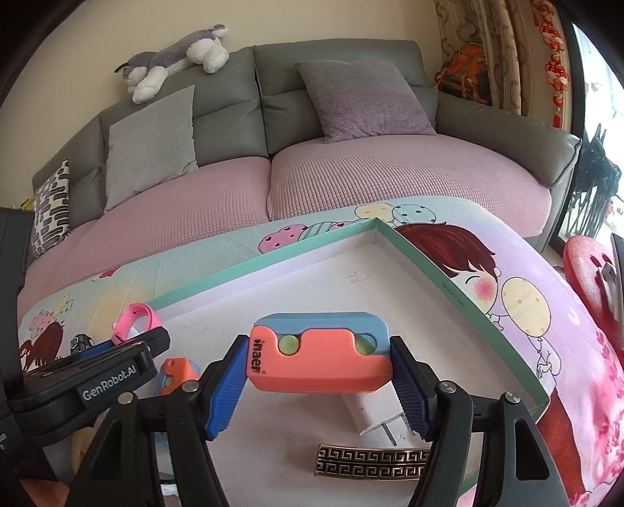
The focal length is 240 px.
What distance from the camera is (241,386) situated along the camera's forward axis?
0.312ft

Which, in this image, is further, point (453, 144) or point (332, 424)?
point (453, 144)

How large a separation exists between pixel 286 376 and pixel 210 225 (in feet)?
1.150

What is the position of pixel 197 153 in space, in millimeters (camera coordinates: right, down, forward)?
(-412, -423, 681)

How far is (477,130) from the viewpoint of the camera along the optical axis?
0.601 m

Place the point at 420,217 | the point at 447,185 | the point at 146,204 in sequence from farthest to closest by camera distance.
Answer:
the point at 146,204 → the point at 447,185 → the point at 420,217

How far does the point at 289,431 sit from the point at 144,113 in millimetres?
1015

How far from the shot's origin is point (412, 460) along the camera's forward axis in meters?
0.094

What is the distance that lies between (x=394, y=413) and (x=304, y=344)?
0.063 meters

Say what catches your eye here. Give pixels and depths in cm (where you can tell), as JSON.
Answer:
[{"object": "box floor", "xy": [390, 281], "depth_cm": 21.1}, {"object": "brass patterned plate", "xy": [371, 462], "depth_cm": 9.7}, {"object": "red stool", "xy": [589, 269]}, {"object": "white plug", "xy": [374, 413], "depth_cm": 10.9}, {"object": "watch", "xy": [135, 314], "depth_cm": 16.8}]

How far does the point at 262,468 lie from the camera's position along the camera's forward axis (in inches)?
4.38

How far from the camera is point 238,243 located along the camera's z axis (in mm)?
292

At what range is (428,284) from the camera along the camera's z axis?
18.9cm

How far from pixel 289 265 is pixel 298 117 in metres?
0.720

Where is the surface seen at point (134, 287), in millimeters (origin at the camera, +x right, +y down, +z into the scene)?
(-247, 16, 258)

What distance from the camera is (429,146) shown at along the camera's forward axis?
54.1cm

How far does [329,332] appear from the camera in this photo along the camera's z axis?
0.370 feet

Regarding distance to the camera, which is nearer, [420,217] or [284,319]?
[284,319]
